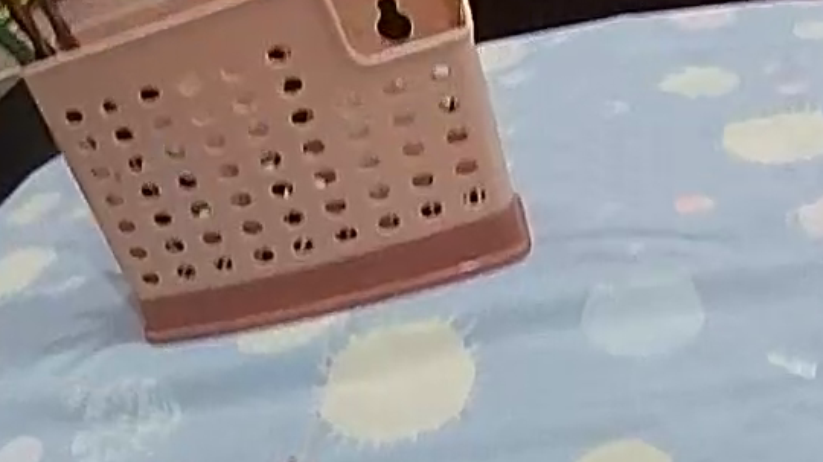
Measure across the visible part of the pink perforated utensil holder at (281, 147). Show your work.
Real span ≈ 18.0 cm
Edge pixels: (81, 186), (485, 79)
Apparent span = √((485 - 81)² + (186 - 79)²) = 418 px
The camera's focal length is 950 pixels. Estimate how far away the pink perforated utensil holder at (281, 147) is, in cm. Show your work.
Depth = focal length × real span / apparent span = 950 × 18.0 / 418 = 40.9 cm
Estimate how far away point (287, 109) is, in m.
0.368
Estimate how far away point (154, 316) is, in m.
0.449
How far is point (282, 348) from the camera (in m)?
0.408
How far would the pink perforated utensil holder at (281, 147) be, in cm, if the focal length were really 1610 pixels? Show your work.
Depth = focal length × real span / apparent span = 1610 × 18.0 / 418 = 69.3 cm
